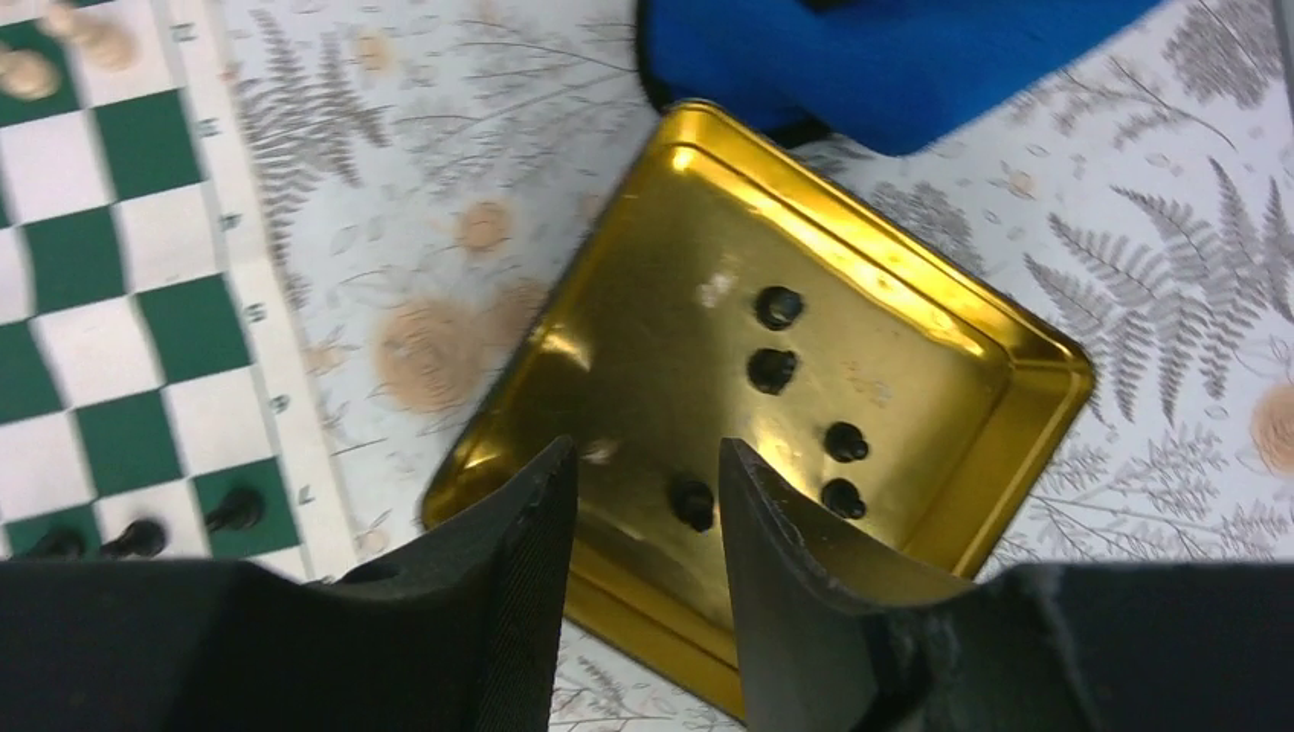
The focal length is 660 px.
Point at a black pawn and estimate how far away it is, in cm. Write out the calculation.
Location: (240, 510)
Opposite edges: (219, 530), (257, 492)
Size in the image = √((257 - 219)² + (530 - 492)²) = 54 px
Physical size ≈ 2.0 cm
Distance = focal length · physical size / size in the image = 660 · 2.0 / 54 = 24.4 cm
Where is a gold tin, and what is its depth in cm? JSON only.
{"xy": [931, 366], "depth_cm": 26.8}
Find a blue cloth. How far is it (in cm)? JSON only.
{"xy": [891, 69], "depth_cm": 18.3}
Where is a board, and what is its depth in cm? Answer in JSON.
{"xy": [159, 415], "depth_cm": 25.8}
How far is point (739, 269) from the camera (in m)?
0.263
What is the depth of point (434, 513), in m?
0.214
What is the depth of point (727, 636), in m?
0.269
